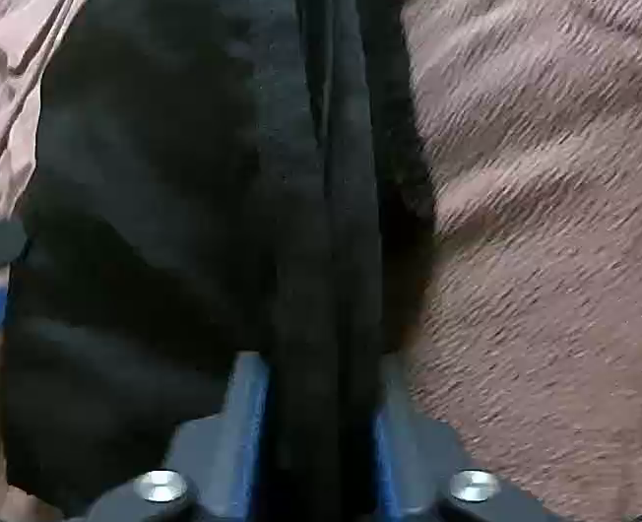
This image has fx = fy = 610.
**I want the one farther from the camera, the point at x=510, y=440 or the point at x=442, y=320.**
the point at x=442, y=320

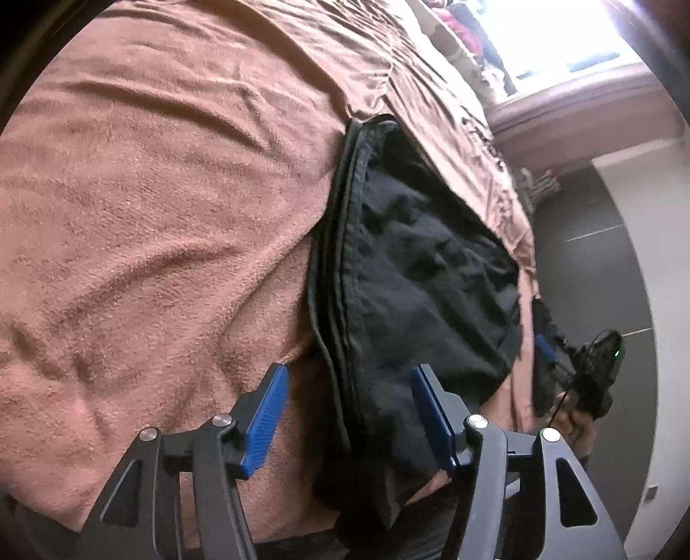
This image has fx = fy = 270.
**I want the one farther from the camera, the point at x=388, y=222 or the point at x=155, y=129.**
the point at x=388, y=222

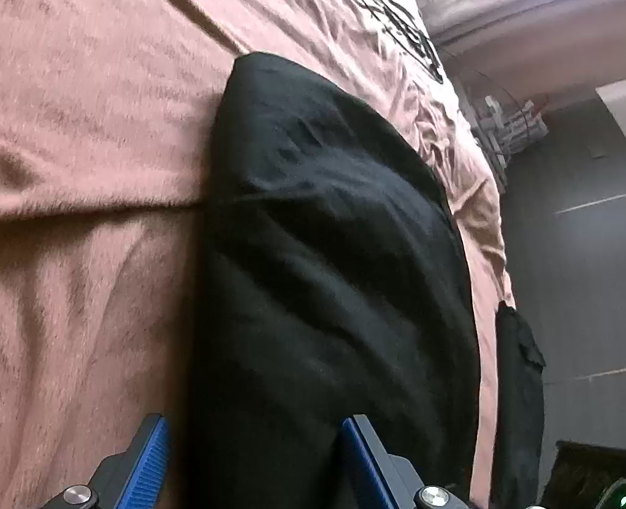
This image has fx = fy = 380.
**I want the one farther from the camera, the point at x=335, y=137 or the point at x=238, y=465.**
the point at x=335, y=137

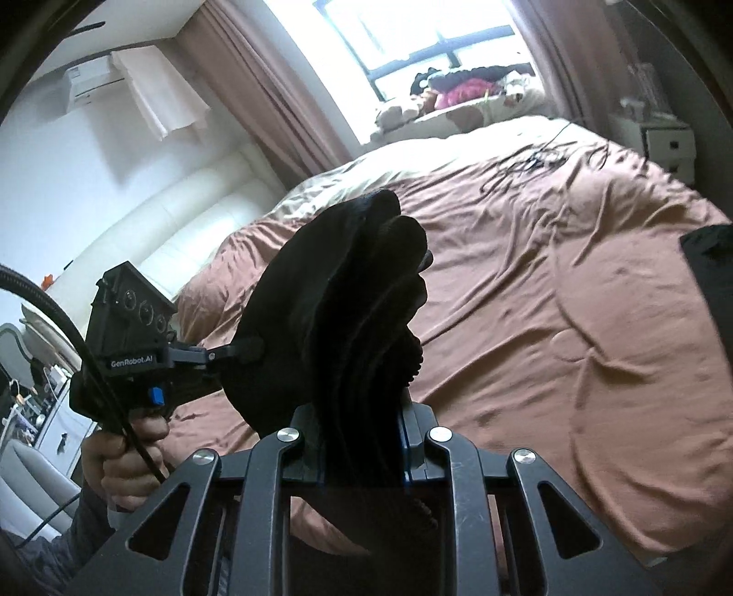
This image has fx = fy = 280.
**I want the one farther from the camera, the point at x=439, y=347 or the point at x=297, y=133.**
the point at x=297, y=133

